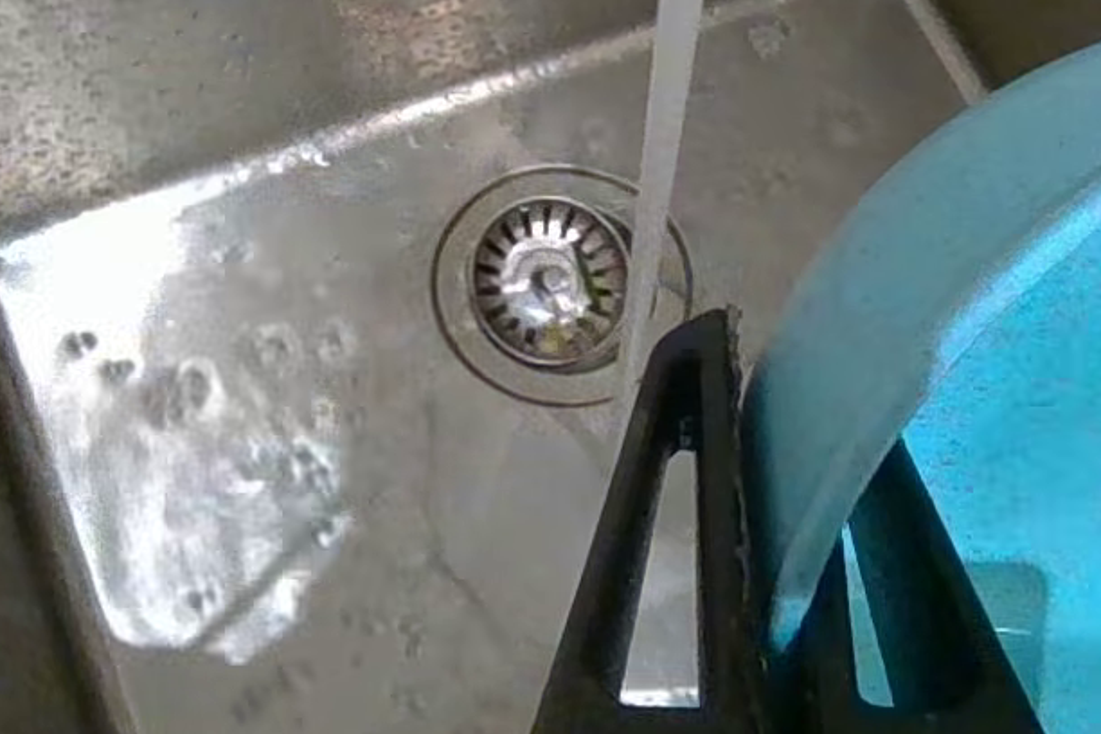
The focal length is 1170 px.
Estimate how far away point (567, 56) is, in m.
0.538
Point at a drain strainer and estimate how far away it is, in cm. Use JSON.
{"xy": [528, 281], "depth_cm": 51.3}
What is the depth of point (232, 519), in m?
0.469
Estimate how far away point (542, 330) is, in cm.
50.7
